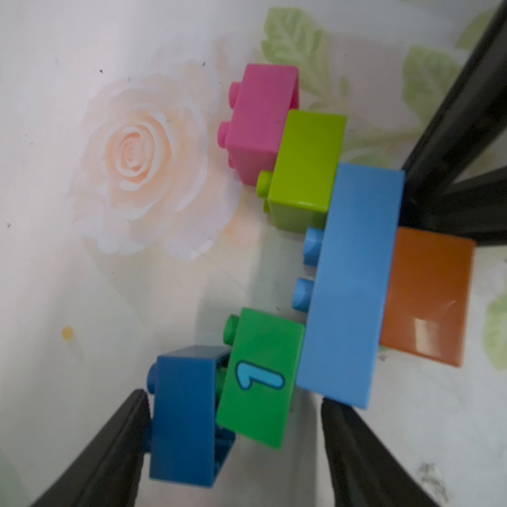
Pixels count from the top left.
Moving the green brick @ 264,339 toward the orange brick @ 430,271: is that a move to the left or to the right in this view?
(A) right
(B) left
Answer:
A
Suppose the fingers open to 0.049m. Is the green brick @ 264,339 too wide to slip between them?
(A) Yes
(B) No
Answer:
B
